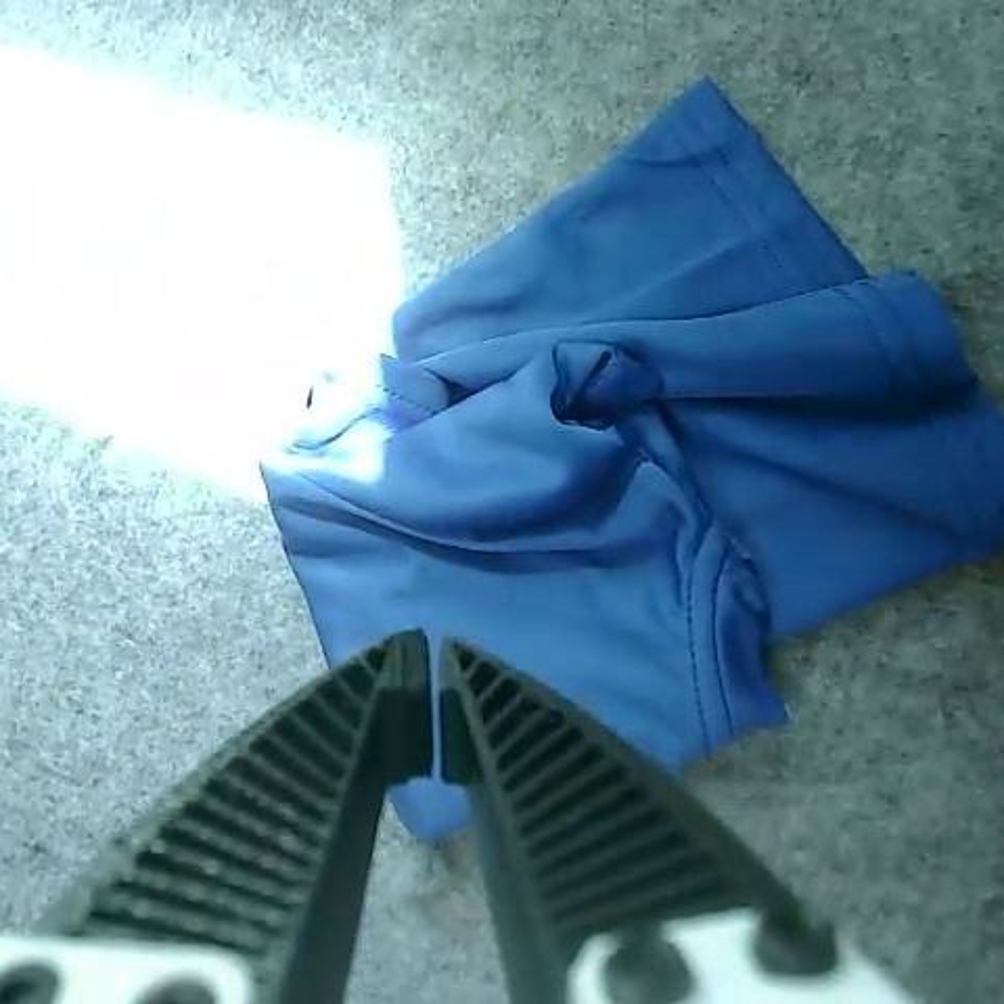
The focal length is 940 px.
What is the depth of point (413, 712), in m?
0.123
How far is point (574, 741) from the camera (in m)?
0.107
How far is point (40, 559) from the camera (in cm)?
34.0
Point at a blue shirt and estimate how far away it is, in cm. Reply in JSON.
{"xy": [657, 438], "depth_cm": 27.8}
